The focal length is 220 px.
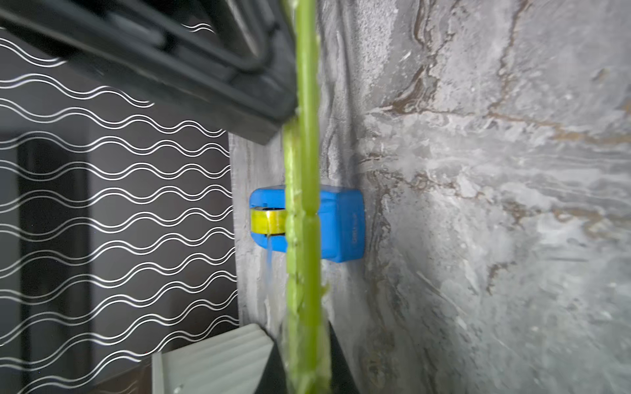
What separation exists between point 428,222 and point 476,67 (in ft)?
0.25

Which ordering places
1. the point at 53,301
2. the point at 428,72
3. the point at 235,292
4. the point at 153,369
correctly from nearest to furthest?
1. the point at 428,72
2. the point at 153,369
3. the point at 53,301
4. the point at 235,292

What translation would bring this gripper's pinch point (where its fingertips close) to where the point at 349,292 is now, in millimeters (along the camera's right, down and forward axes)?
(31, 33, 90)

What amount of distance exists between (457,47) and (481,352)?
146 mm

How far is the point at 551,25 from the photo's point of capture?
86mm

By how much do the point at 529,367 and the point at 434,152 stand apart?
0.10 m

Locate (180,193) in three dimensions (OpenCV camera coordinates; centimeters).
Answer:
(-23.6, 1.1, 39.7)

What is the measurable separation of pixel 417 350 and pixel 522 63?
156mm

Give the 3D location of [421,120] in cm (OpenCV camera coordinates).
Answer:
(6.4, -3.6, 12.8)

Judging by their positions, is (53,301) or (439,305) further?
(53,301)

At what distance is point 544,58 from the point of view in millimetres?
88

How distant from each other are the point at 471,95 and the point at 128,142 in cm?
45.5

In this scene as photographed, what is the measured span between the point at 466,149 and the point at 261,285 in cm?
31.9

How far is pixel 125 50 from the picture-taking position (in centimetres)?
5.3

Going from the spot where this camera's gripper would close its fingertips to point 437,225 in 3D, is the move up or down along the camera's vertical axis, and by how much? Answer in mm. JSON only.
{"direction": "up", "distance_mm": 30}

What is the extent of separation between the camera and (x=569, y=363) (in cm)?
8.9

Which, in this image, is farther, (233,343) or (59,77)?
(59,77)

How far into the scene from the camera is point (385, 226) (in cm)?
15.3

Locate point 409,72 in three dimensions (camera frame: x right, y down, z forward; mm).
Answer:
(59, -64, 132)

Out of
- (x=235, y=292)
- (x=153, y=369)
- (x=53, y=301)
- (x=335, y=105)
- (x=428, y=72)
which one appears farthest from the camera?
(x=235, y=292)

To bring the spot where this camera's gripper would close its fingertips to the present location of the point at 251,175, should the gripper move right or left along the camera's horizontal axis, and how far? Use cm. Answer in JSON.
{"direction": "left", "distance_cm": 9.4}

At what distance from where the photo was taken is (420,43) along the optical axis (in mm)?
125

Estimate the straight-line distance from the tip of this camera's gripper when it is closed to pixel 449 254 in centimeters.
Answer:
8.2

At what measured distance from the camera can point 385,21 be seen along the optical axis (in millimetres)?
142

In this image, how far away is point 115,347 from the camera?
349 mm

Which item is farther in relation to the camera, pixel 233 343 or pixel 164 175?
pixel 164 175

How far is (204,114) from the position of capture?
0.225 ft
